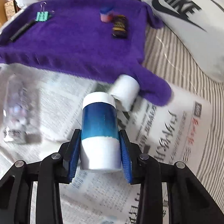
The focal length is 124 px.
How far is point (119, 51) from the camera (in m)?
0.18
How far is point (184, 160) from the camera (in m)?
0.11
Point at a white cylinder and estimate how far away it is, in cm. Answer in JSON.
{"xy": [124, 89], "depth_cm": 13.0}
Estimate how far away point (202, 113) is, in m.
0.13
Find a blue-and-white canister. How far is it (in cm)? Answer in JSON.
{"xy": [99, 125], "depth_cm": 9.8}
